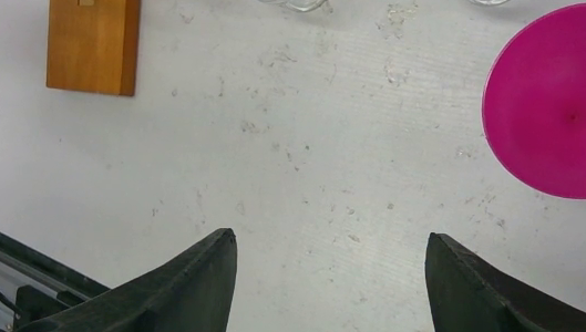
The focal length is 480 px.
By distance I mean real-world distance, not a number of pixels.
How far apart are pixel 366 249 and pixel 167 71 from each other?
28.0 centimetres

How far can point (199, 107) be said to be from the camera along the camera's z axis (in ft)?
1.647

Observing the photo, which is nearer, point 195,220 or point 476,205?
point 476,205

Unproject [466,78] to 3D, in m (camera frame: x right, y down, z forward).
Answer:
(0.138, -0.070, 0.370)

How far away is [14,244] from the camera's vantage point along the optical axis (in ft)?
2.203

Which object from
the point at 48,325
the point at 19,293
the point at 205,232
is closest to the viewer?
the point at 48,325

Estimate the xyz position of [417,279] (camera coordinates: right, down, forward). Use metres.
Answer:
(0.105, 0.096, 0.395)

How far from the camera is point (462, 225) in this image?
1.230 feet

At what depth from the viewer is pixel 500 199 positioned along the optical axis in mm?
360

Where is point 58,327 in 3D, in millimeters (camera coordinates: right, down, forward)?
(-36, 25, 77)

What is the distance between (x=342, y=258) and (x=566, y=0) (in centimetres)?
27.2

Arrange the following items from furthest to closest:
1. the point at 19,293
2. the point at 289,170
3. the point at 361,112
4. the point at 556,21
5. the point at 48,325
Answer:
the point at 19,293
the point at 289,170
the point at 361,112
the point at 556,21
the point at 48,325

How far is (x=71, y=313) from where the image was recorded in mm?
86

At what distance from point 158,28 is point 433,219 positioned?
1.138 ft

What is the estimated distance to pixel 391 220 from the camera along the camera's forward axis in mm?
405

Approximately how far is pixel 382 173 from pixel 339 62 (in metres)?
0.105

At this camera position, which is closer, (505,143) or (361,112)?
(505,143)

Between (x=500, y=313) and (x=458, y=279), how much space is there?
0.026 m

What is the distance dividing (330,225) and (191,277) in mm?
335

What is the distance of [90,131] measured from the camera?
58.2cm

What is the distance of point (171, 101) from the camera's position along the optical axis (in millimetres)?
520

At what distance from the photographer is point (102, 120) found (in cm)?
57.1

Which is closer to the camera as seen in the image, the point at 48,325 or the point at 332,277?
the point at 48,325
